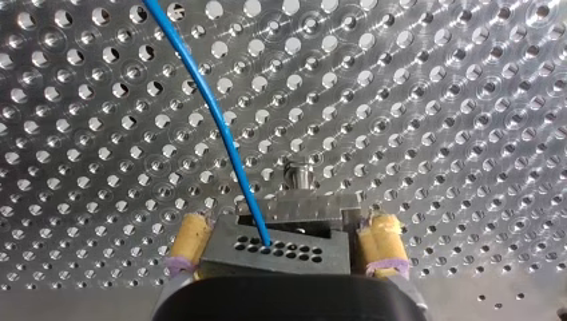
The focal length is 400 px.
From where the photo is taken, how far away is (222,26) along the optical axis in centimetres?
22.2

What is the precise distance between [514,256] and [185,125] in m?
0.26

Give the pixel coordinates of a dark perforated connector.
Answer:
(274, 248)

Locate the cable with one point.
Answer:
(221, 126)

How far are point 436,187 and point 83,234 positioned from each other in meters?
0.25

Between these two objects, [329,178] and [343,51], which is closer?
[343,51]

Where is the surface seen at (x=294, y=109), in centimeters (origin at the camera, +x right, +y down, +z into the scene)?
(0.6, -3.8, 24.6)

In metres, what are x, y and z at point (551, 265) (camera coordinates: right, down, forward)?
(0.202, 0.071, 0.306)

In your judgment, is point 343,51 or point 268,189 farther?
point 268,189

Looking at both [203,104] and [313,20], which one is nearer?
[313,20]

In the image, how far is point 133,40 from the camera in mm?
228

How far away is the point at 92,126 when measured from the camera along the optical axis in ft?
0.84

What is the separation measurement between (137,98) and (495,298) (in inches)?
12.14

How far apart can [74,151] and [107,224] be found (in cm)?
5.8

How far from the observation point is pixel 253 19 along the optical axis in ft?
0.72

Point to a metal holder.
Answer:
(301, 201)

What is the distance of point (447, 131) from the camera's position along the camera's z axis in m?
0.25

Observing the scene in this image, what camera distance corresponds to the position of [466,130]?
251mm

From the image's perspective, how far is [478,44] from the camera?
22.5 cm

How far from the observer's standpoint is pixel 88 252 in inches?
12.02
